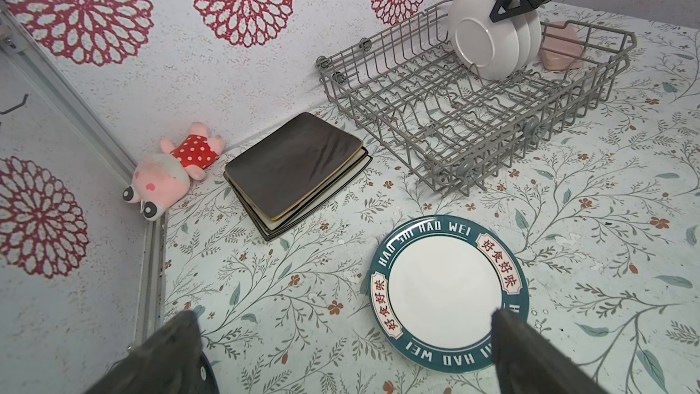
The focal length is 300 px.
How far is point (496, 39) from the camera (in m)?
0.57
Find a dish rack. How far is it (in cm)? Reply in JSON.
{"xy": [454, 123], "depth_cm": 59.4}
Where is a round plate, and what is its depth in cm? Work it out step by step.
Position in the image: (445, 273)
Edges: (398, 350), (491, 232)
Size in the image = sqrt((491 - 398)^2 + (350 - 232)^2) = 150 px
Physical size: about 17.8 cm
Distance = focal length * physical size / size in the image = 300 * 17.8 / 150 = 35.6 cm
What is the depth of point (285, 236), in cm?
50.3
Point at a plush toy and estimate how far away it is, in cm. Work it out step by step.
Position in the image: (163, 172)
Edges: (157, 154), (189, 185)
Size in the image = sqrt((189 - 157)^2 + (185 - 154)^2) = 45 px
Physical size: about 8.6 cm
Distance = focal length * physical size / size in the image = 300 * 8.6 / 45 = 57.3 cm
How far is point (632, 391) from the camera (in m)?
0.28
